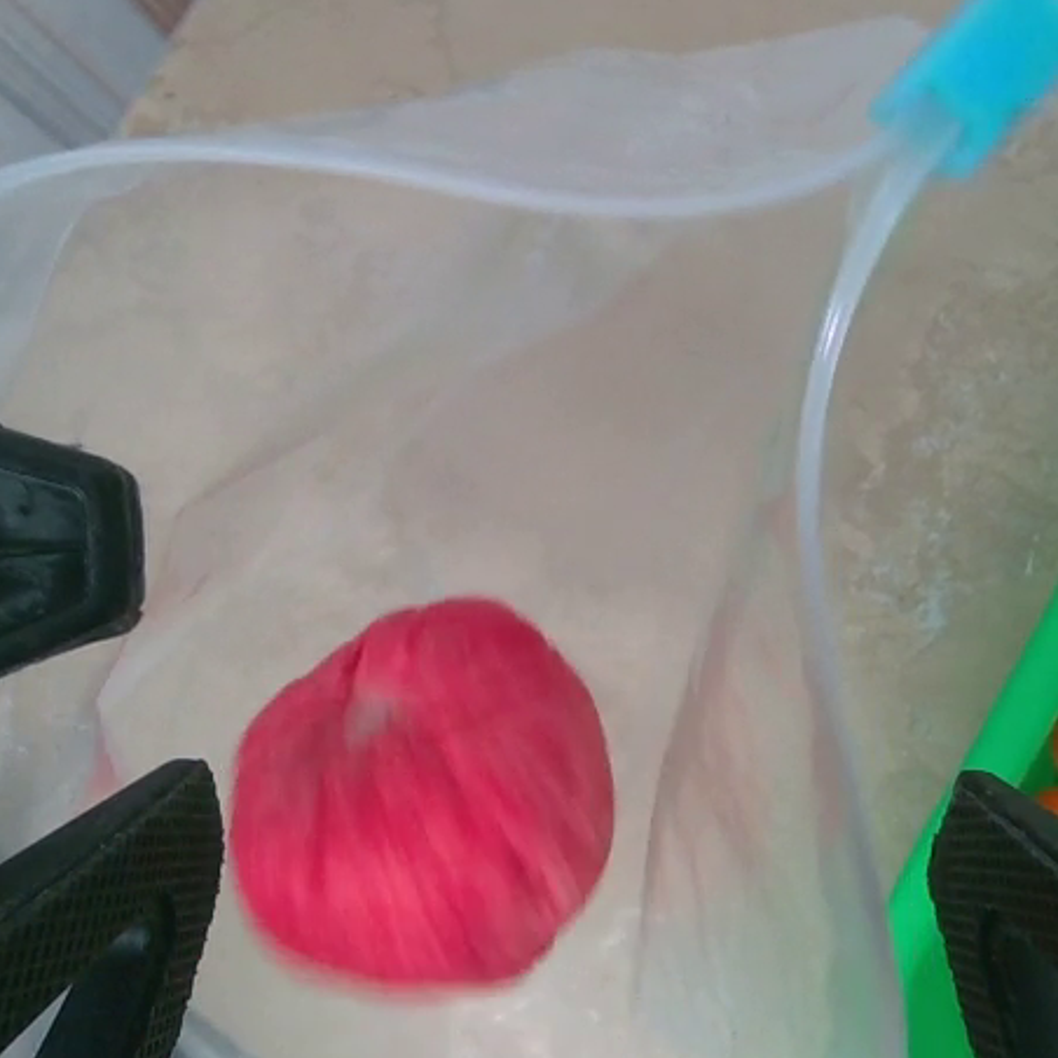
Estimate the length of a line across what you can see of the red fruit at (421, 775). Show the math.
True span ≈ 6.5 cm
Opposite edges: (421, 607), (421, 986)
Span in pixels = 986 - 607 = 379 px
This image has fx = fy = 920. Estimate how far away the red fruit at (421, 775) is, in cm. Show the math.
Distance = focal length · true span / span in pixels = 920 · 6.5 / 379 = 15.8 cm
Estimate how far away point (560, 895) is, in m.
0.157
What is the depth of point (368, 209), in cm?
49.8
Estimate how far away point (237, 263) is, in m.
0.512
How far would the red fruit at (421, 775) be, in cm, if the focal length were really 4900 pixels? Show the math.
Distance = focal length · true span / span in pixels = 4900 · 6.5 / 379 = 84.0 cm
